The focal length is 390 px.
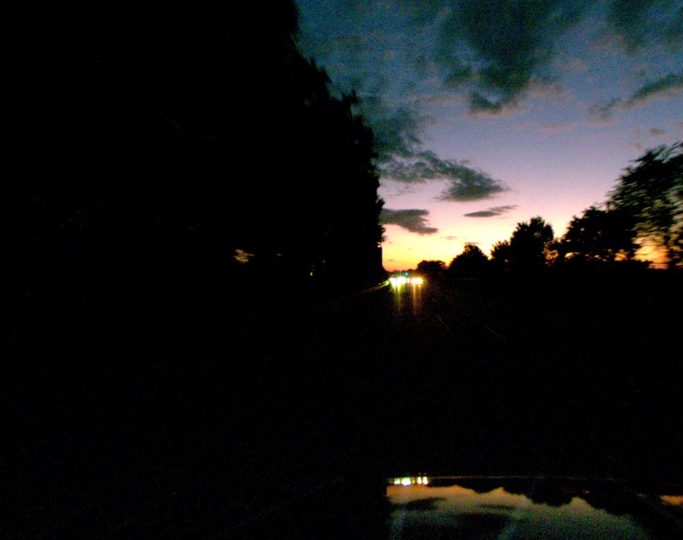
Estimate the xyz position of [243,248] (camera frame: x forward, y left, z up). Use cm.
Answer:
(1586, 359, 81)

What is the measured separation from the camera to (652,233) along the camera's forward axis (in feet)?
93.4

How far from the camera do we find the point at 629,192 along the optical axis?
26995mm

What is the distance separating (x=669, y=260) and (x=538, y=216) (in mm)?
34506

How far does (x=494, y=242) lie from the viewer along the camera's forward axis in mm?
73065

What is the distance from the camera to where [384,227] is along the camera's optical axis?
32.4 metres

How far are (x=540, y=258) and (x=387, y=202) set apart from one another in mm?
32983

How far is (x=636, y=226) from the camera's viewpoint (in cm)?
2842

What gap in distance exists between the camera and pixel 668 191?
26.8 m

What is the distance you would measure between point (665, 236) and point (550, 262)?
38.8 metres

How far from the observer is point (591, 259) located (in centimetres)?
4351

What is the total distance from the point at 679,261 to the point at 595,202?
9272 millimetres

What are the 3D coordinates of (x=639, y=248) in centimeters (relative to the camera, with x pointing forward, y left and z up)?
(3292, -2868, 217)

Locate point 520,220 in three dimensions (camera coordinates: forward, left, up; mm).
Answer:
(61229, -30301, 8321)

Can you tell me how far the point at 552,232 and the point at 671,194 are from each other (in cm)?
3171

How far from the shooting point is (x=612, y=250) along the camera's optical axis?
1381 inches

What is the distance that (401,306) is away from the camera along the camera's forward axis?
2129 centimetres
